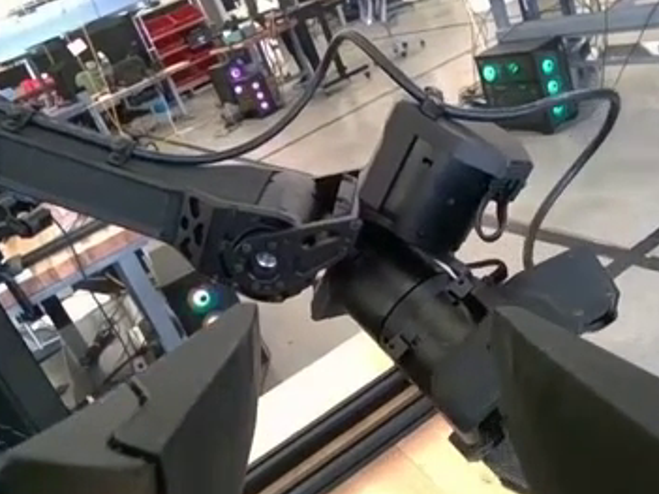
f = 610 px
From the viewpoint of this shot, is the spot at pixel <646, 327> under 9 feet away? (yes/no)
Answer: yes
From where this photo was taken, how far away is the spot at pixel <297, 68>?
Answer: 17.5 feet
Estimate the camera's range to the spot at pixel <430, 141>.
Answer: 1.0 feet
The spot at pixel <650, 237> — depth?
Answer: 7.1 feet
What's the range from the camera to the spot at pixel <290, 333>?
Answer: 8.3 feet
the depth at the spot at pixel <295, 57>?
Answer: 17.4 feet
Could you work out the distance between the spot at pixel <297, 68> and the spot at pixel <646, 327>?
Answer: 13.7 feet
